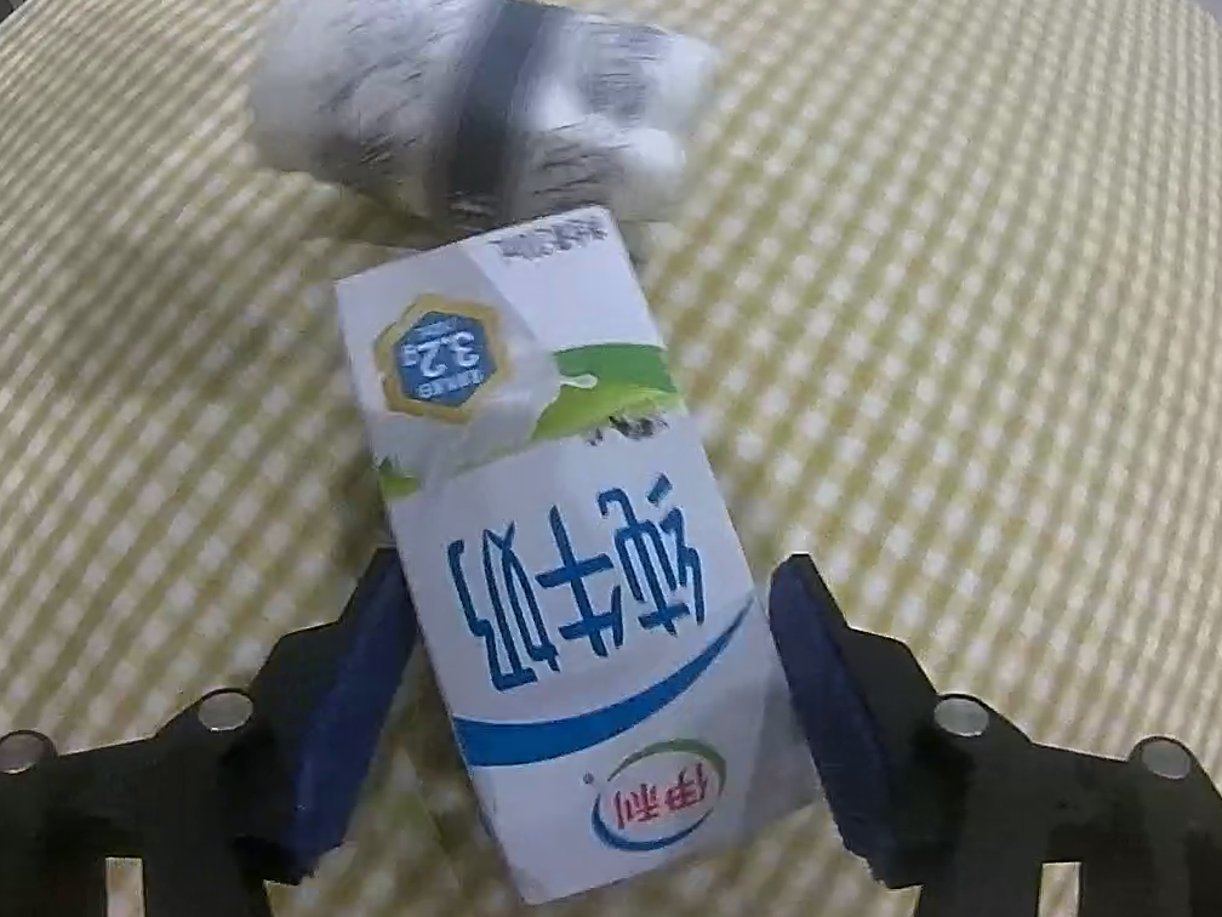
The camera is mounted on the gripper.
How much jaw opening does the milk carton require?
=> roughly 46 mm
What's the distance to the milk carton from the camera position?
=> roughly 98 mm
